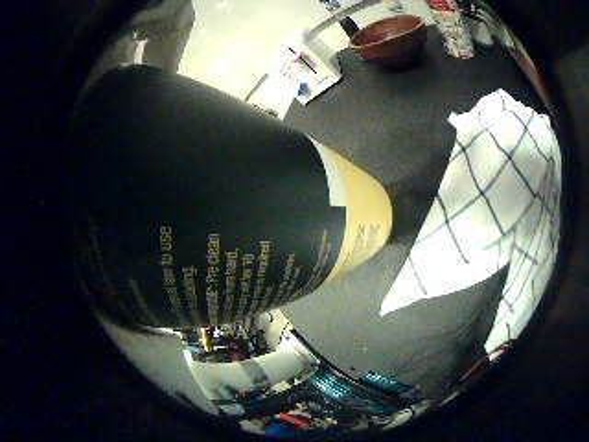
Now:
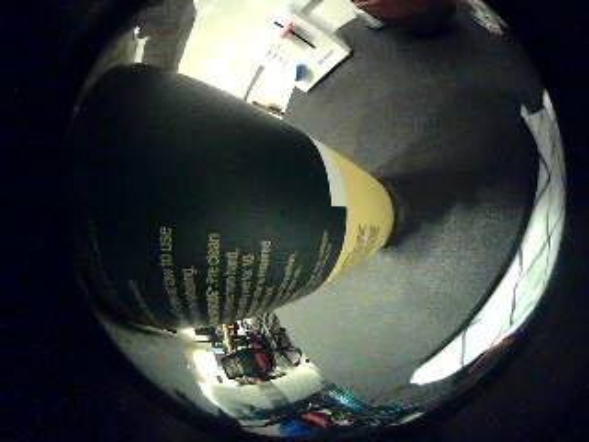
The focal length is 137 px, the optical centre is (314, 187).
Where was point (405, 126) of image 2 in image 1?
[366, 133]
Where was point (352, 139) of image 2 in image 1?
[333, 141]
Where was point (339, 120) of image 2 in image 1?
[326, 129]
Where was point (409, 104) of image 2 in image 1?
[371, 120]
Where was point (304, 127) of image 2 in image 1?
[303, 129]
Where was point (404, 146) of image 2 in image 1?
[363, 145]
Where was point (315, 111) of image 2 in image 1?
[310, 121]
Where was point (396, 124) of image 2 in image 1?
[361, 132]
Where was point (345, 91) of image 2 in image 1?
[333, 108]
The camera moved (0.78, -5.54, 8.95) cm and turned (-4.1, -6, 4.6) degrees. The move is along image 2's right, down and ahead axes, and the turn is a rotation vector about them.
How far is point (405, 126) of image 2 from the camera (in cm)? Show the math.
In image 1: (366, 133)
Lens distortion: too large to triangulate
Depth by eye ≈ 13.1 cm
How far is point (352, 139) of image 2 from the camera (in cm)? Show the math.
In image 1: (333, 141)
Lens distortion: small
Without the rotation = (333, 141) rotated by (4.1, 6, -4.6) degrees = (344, 127)
Parallax in y = 127 - 139 = -12 px
Pixels from centre = 127 - 187 = -60 px
Depth = (focal length × move down - pixels from centre × move ahead) / parallax = (137 × (-5.54) - (-60) × 8.95) / (-12) = (-758.98 - (-537)) / (-12) = -221.98 / (-12) = 18.5 cm
